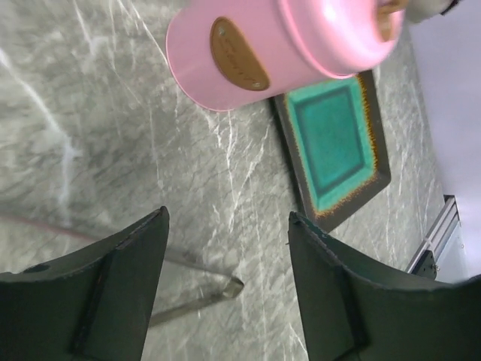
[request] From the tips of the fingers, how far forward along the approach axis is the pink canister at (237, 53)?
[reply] That'd be 4.6 in.
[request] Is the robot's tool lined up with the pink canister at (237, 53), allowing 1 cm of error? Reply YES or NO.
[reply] NO
